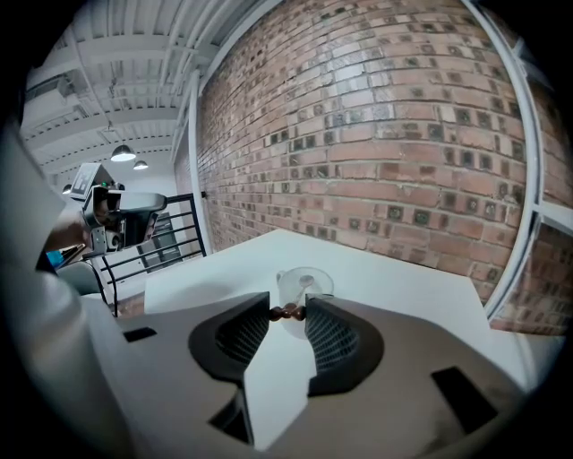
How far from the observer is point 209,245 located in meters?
1.57

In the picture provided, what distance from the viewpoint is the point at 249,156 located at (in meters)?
0.77

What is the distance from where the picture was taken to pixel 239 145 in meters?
0.81

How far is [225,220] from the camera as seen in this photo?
1.28m

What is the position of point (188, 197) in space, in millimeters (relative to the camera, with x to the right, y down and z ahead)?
(-1183, -351, 1409)

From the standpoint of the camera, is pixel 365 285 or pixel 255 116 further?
pixel 255 116

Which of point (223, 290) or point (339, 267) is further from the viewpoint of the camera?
point (339, 267)

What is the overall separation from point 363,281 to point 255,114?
0.94 meters

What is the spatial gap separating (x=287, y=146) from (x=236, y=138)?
20.11 inches

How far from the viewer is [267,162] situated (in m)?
0.67

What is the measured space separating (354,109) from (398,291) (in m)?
0.55

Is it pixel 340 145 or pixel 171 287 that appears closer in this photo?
pixel 171 287

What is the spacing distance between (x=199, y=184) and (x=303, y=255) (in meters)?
1.45

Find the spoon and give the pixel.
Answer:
[306, 281]

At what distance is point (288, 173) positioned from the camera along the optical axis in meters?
0.59

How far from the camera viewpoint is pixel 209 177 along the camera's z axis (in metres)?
1.38

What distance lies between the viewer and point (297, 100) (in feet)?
1.48

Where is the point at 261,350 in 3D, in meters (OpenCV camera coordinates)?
(-0.039, 0.197, 0.169)
